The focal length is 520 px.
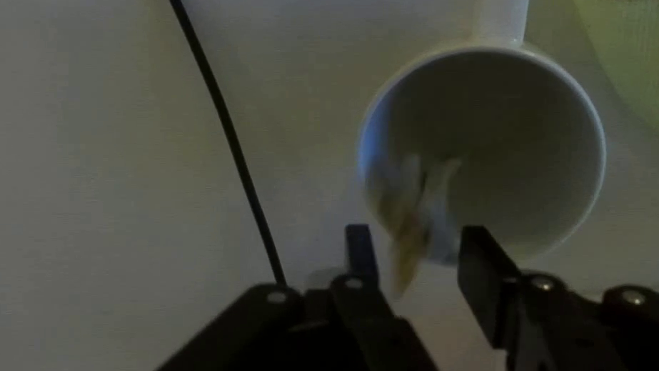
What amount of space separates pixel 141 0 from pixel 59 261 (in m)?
0.233

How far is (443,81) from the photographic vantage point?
0.629 ft

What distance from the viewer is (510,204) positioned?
8.14 inches

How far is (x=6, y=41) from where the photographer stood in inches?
13.69

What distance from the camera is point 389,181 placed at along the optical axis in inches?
7.92

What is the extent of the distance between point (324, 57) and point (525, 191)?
0.139 meters

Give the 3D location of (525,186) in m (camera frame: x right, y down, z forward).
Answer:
(0.076, 0.000, 0.205)

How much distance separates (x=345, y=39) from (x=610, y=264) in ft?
0.625

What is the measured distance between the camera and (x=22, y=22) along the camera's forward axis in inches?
13.31

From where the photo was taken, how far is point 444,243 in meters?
0.199

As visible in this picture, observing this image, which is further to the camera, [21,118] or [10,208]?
[10,208]

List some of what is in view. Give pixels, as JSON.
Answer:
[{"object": "black cable", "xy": [220, 106]}]

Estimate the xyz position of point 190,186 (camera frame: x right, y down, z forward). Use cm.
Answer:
(-9.4, 0.1, 35.4)

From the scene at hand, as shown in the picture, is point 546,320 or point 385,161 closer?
point 546,320

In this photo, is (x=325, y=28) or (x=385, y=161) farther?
(x=325, y=28)

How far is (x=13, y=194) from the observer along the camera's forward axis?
1.333ft

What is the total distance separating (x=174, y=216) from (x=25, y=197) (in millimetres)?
132

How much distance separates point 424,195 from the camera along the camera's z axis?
0.209 meters
